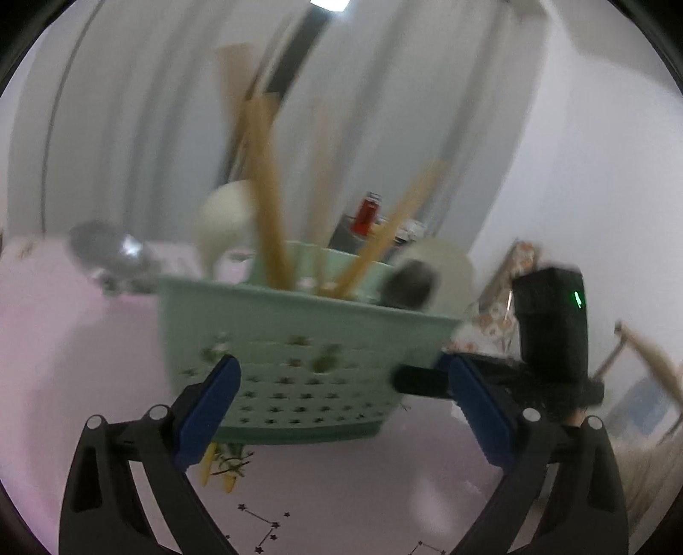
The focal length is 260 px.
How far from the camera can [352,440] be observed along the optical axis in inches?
8.02

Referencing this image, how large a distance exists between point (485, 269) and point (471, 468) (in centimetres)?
148.5

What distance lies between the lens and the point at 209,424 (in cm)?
7.3

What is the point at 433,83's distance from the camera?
96.6 centimetres

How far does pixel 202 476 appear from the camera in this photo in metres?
0.126

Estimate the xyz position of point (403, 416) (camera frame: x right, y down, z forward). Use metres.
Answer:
(0.067, 0.137, 0.251)

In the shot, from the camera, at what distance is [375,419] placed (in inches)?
7.96

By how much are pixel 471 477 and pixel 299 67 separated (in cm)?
118.6

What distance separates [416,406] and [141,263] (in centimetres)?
29.2

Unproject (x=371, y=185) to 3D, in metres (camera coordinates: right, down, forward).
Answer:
(0.143, -0.486, 1.185)

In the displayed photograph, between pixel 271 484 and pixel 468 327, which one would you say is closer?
pixel 271 484

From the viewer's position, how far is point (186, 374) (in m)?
0.114

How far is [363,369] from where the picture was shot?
154 mm

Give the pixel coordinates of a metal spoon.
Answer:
[107, 250]

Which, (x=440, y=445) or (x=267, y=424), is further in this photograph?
(x=440, y=445)

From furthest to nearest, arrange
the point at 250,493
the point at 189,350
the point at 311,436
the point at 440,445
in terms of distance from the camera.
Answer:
1. the point at 440,445
2. the point at 311,436
3. the point at 250,493
4. the point at 189,350

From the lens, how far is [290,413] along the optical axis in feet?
0.520

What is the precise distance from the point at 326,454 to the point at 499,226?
4.964ft
